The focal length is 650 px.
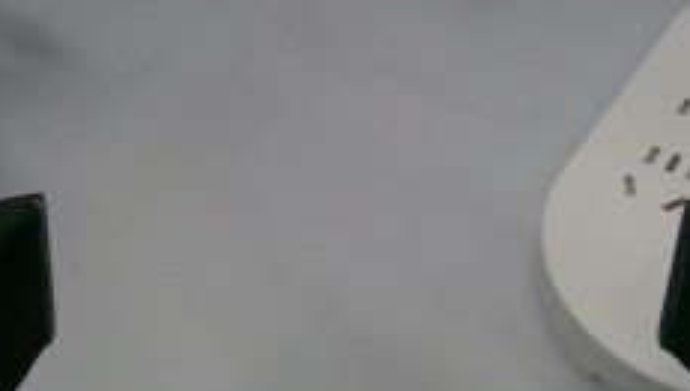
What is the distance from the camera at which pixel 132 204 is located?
0.961ft

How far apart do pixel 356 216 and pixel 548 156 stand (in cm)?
7.7

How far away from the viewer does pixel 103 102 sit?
341mm

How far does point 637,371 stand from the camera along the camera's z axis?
178mm

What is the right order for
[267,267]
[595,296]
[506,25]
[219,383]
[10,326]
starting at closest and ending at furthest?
1. [10,326]
2. [595,296]
3. [219,383]
4. [267,267]
5. [506,25]

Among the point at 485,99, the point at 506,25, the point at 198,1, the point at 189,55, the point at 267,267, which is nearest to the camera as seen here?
the point at 267,267

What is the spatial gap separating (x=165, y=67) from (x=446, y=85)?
0.507 feet

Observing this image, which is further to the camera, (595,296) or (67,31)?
(67,31)

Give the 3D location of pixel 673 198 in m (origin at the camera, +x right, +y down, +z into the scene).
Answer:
(0.098, 0.001, 0.204)

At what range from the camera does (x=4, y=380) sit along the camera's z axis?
0.075m

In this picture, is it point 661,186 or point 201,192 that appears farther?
point 201,192

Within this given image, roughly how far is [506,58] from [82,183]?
208 mm

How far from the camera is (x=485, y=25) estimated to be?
1.020 ft

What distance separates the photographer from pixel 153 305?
0.258 meters

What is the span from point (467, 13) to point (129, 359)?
0.722 feet

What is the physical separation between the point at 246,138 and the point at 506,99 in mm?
117

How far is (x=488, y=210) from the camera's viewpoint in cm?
25.0

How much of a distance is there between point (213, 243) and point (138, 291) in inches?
1.43

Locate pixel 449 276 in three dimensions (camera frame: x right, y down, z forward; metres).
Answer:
(0.037, 0.029, 0.238)

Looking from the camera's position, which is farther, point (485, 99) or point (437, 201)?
point (485, 99)

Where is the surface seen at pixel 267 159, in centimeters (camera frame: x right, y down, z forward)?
(-3.5, -1.6, 29.0)

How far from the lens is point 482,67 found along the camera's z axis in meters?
0.295

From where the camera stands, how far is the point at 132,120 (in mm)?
328
